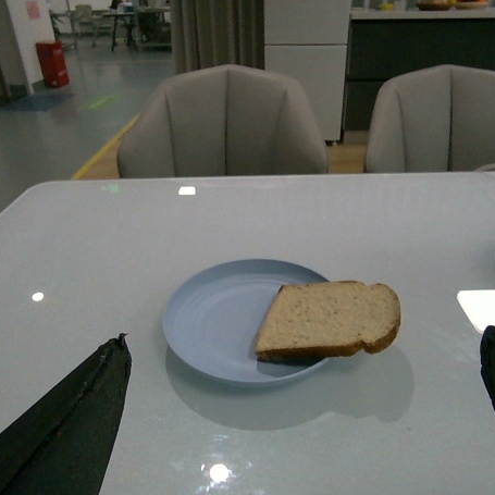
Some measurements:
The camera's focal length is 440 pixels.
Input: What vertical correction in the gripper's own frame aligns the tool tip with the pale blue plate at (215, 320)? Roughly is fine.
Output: Down by 25 centimetres
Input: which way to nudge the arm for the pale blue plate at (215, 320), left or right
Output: Left
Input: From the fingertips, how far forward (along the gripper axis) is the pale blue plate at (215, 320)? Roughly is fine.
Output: 30 centimetres
